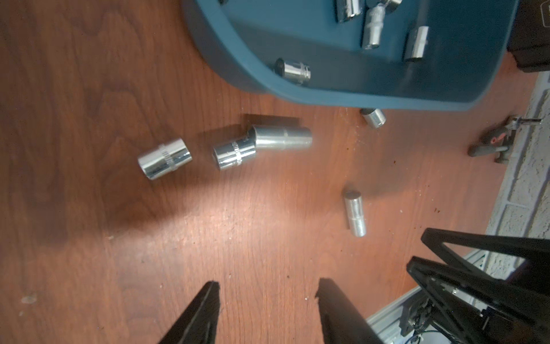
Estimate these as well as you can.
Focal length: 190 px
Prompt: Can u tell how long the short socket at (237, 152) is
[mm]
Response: 26mm.

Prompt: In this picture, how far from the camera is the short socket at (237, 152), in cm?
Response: 12.2cm.

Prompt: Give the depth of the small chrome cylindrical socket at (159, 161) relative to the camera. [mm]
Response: 104mm.

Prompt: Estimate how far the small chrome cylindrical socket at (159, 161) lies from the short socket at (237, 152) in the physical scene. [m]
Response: 0.044m.

